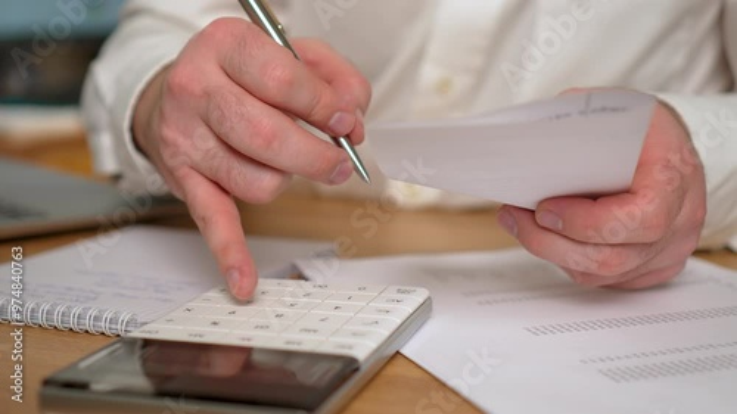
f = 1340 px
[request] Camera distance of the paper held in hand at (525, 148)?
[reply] approximately 0.620 metres
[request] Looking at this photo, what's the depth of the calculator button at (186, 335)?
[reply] approximately 0.622 metres
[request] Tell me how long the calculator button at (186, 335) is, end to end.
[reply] approximately 0.038 metres
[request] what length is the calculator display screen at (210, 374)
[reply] approximately 0.128 metres
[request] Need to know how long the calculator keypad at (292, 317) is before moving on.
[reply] approximately 0.143 metres
